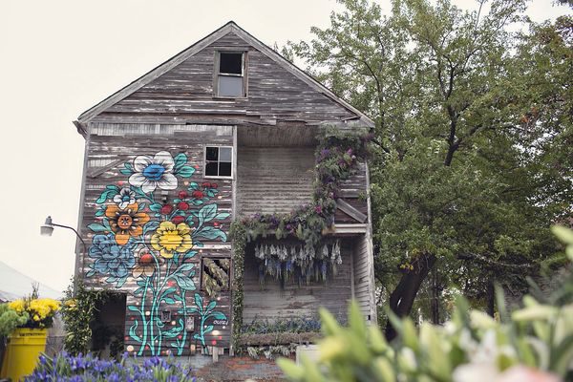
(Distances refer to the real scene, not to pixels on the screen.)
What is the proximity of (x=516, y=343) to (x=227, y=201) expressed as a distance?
14.1 meters

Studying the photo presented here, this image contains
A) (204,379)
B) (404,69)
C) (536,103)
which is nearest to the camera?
(204,379)

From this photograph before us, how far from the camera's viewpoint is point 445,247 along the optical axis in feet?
50.5

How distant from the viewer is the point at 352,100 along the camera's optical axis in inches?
802

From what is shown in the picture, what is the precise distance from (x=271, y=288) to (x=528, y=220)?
29.2ft

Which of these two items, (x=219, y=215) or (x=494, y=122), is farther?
(x=494, y=122)

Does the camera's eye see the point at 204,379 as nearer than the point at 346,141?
Yes

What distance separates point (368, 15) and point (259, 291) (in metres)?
11.5

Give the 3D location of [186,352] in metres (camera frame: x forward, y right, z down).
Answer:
(13.88, -2.69, 4.36)

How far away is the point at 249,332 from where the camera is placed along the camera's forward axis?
47.4 feet

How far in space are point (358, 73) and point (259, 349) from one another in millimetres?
11974

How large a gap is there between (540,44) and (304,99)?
847cm

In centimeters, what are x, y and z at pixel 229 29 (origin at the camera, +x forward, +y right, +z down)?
(1673, -185, -526)

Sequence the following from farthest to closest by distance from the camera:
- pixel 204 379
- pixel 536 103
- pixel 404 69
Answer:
1. pixel 404 69
2. pixel 536 103
3. pixel 204 379

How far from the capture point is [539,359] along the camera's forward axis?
135cm

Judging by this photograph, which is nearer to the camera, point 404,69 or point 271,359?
point 271,359

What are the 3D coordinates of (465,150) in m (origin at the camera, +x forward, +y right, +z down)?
(19.75, 6.86, -1.56)

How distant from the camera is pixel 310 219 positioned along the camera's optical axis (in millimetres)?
14906

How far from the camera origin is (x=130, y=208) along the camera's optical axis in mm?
14938

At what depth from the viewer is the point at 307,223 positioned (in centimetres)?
1497

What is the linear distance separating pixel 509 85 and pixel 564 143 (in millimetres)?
2414

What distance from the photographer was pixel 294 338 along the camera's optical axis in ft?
46.4

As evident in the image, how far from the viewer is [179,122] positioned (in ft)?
51.7
